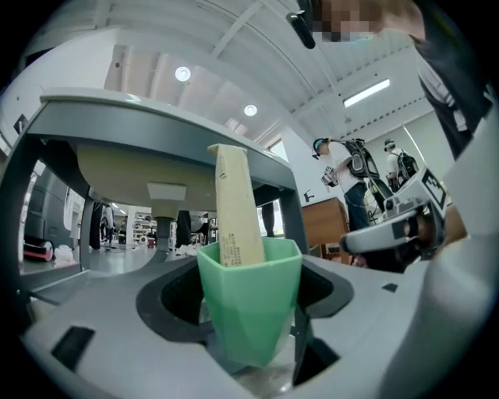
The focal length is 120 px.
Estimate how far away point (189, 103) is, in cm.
367.0
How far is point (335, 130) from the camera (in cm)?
253.1
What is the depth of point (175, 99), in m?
3.36
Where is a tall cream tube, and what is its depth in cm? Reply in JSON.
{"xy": [236, 212], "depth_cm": 10.3}
